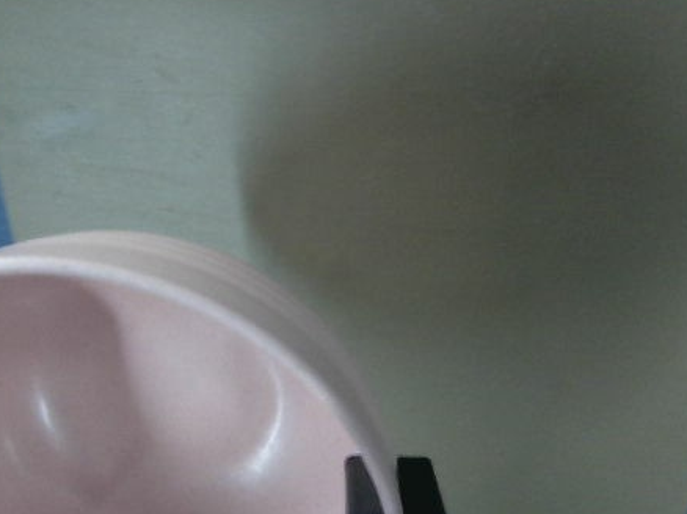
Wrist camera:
(1) I need to know: is the spot at (460,405) over 10 cm from the camera?
[1] No [2] Yes
Solution: 2
(2) Guess how far the spot at (675,141) is from the lens.
[1] 41.0 cm [2] 19.3 cm
Solution: 2
(3) Less than 8 cm between the lens and the spot at (146,461)?
[1] Yes [2] No
Solution: 2
